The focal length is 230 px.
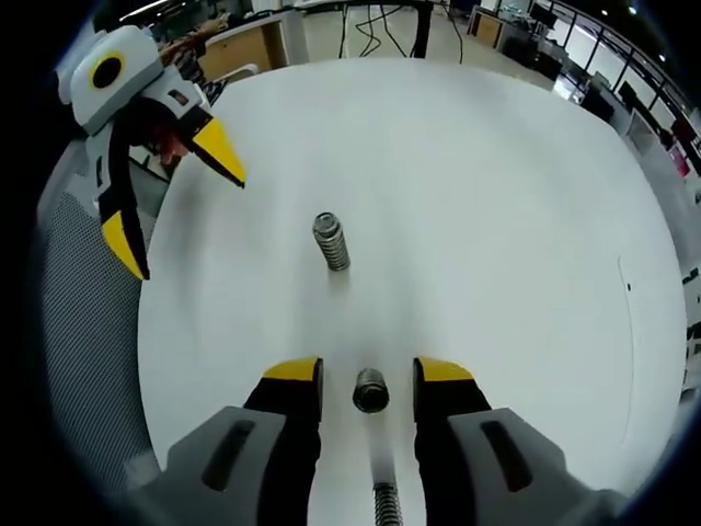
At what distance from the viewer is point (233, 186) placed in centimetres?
20.0

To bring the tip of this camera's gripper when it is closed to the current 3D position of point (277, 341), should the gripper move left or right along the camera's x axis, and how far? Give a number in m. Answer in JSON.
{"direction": "left", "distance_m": 0.061}

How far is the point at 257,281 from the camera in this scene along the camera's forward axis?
16.4cm

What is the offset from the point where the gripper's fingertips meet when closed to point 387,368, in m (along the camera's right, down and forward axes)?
(0.014, 0.009, 0.014)

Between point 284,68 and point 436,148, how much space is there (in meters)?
0.35

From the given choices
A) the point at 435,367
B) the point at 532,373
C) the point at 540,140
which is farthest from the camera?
the point at 540,140

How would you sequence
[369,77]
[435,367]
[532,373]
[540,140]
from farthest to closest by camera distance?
[369,77] → [540,140] → [532,373] → [435,367]

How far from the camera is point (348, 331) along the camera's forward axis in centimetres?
14.9

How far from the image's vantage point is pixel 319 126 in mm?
228

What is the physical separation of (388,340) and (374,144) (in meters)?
0.18

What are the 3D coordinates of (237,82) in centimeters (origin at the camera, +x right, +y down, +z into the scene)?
(-24.2, -34.8, 30.9)

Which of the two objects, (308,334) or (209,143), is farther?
(308,334)

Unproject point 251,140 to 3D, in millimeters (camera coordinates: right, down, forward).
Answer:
(-127, -139, 226)

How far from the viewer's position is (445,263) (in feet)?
0.54

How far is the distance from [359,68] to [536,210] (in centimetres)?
34.4

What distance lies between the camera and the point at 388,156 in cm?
20.7

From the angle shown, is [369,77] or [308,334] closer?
[308,334]

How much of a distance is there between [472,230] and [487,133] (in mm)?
158

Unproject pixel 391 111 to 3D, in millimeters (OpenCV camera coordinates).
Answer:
(38, -179, 238)

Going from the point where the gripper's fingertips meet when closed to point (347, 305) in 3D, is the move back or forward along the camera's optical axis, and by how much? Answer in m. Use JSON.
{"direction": "forward", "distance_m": 0.031}

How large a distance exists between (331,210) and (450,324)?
12.6 cm

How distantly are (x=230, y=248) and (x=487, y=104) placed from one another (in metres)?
0.39

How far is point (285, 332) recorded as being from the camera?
0.490 ft

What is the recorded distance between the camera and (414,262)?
167mm

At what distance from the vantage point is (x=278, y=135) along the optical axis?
0.742 feet

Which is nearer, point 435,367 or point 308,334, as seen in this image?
point 435,367

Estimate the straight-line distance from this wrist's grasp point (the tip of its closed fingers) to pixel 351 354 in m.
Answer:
0.02
